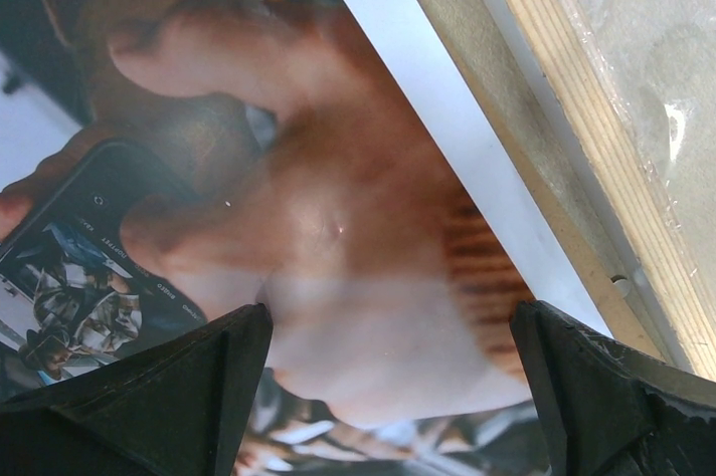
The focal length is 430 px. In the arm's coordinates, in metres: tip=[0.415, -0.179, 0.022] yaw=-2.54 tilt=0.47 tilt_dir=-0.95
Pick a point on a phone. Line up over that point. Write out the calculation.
Phone: pixel (80, 309)
Going straight down, the gripper lands at: (396, 303)
Error right in the picture ≈ -0.112 m
Error up in the picture ≈ -0.002 m
Picture right, in the arm's axes = (cos(yaw), sin(yaw)) = (cos(-2.54), sin(-2.54)) = (-0.824, -0.566)
Picture up, in the arm's axes = (-sin(yaw), cos(yaw)) = (0.566, -0.824)
Move = error right × picture right + error up × picture up = -0.112 × (-0.824, -0.566) + (-0.002) × (0.566, -0.824) = (0.091, 0.065) m
Goal = tip + move = (0.415, -0.179) + (0.091, 0.065) = (0.506, -0.114) m
Length of the move = √(0.091² + 0.065²) = 0.112 m
Lined up before the move (within 0.02 m)? 0.112 ≥ 0.02, so no
